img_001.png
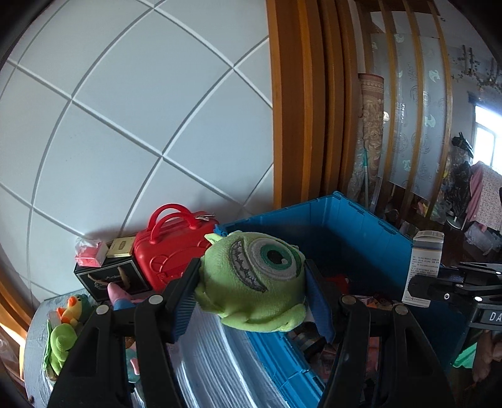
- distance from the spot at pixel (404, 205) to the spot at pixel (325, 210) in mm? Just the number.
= 990
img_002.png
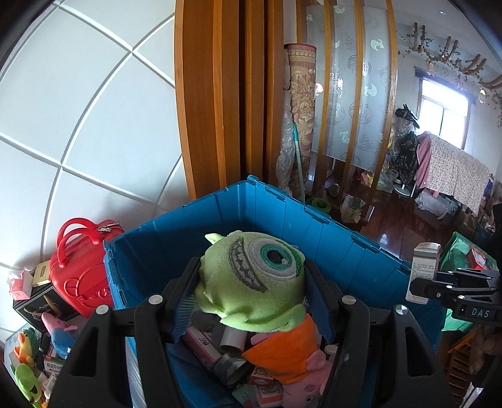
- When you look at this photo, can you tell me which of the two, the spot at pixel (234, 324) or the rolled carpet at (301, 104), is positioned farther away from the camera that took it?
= rolled carpet at (301, 104)
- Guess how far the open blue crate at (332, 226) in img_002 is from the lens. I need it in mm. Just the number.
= 360
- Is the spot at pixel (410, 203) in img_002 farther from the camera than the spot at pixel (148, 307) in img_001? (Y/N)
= Y
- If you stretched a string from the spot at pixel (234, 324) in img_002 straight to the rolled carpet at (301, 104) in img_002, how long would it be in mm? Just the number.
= 1088
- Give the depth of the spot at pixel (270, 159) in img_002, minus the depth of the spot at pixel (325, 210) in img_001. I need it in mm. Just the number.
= 318
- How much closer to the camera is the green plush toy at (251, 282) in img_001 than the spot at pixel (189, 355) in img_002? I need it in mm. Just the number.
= 210
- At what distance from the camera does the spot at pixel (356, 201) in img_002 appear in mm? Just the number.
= 1301
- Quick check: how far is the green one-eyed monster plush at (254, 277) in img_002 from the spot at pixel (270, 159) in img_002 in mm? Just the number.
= 879
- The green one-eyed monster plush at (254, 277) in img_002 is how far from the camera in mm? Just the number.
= 93
